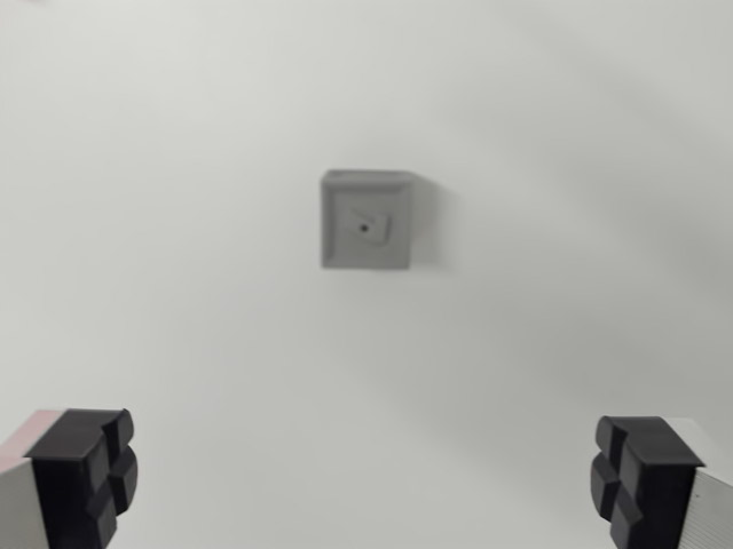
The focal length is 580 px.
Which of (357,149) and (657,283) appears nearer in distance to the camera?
(357,149)

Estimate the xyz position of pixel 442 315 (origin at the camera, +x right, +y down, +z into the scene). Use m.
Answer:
(0.047, 0.028, 0.411)

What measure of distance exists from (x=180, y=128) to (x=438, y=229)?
7.13 inches

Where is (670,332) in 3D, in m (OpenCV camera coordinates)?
(0.210, 0.040, 0.417)

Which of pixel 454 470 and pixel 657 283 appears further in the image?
pixel 454 470

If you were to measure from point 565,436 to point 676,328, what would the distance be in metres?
0.112

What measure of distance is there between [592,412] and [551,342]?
2.57 inches

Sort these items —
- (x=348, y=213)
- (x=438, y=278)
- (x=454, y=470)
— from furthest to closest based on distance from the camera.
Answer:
(x=454, y=470) → (x=438, y=278) → (x=348, y=213)

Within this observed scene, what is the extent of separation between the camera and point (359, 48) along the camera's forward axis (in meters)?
0.364

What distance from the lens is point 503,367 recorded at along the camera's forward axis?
0.422 meters

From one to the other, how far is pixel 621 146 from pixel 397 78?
15.3 centimetres

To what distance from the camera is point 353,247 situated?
0.347m

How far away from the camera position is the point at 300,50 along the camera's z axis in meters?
0.365

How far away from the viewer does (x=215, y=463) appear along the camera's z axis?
1.443 feet

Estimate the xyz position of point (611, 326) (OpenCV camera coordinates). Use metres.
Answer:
(0.167, 0.036, 0.415)

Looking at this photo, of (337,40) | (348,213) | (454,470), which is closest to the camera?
(348,213)

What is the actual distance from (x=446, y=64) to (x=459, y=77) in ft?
0.038

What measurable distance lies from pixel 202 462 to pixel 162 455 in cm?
3.0

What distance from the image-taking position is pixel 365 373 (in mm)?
422

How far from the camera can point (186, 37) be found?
362 millimetres

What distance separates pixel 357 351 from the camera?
16.45 inches

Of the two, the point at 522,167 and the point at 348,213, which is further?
the point at 522,167

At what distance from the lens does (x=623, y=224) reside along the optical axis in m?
0.396
